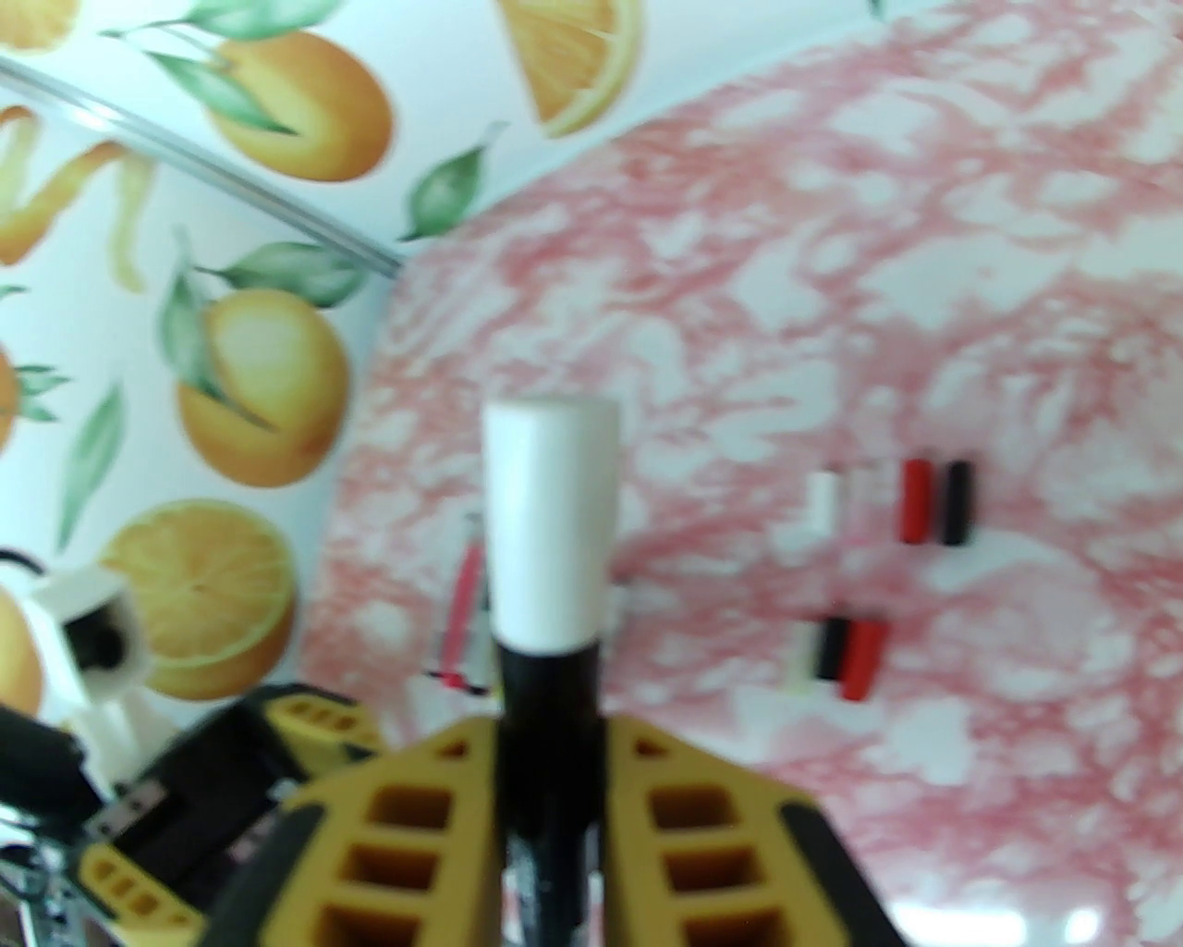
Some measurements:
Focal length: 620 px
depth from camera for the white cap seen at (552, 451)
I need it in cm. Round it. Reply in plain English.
The white cap seen at (552, 451) has a depth from the camera of 7 cm.
